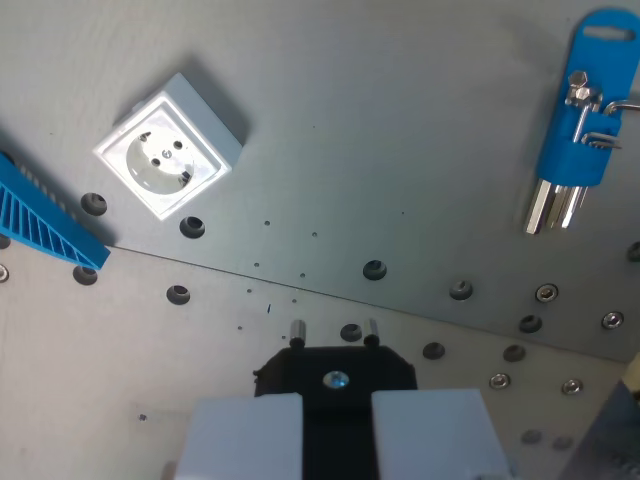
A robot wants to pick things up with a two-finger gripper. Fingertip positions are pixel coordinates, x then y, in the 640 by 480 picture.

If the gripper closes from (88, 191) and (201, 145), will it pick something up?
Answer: No

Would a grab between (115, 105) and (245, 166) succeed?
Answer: Yes

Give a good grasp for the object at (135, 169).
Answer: [[116, 97], [203, 202]]

